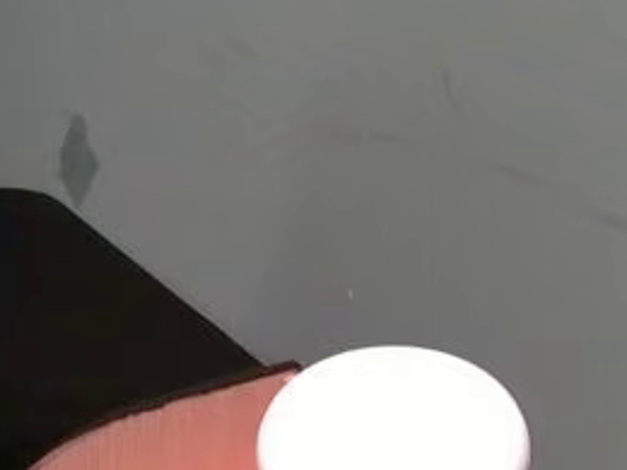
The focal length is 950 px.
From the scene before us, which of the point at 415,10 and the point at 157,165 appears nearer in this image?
the point at 415,10

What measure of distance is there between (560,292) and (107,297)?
0.356 meters

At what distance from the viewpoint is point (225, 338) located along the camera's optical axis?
2.053ft

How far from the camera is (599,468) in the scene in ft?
1.341

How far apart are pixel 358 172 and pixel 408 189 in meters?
0.039

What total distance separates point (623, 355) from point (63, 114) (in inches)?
21.11

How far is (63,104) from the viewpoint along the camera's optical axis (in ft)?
2.564

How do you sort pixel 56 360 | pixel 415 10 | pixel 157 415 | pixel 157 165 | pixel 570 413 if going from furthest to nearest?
pixel 157 165 > pixel 56 360 > pixel 415 10 > pixel 570 413 > pixel 157 415

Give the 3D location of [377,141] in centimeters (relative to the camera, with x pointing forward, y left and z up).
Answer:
(48.7, -3.3, 4.7)

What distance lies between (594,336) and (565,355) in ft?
0.063

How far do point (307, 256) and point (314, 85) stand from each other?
0.099m

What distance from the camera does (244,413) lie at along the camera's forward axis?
1.053ft

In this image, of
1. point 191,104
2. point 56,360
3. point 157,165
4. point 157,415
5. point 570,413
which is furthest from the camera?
point 157,165

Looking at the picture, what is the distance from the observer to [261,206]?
583 millimetres

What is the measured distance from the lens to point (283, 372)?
1.070 ft

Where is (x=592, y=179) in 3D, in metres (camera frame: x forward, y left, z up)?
(0.388, -0.114, 0.022)

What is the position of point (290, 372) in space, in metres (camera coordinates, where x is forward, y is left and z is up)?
(0.329, 0.008, -0.048)

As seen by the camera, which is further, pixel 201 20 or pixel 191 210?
pixel 191 210

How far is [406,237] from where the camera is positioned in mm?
483

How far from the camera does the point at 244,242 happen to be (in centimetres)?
60.5

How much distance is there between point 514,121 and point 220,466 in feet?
0.648

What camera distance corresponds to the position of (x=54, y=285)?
671 mm
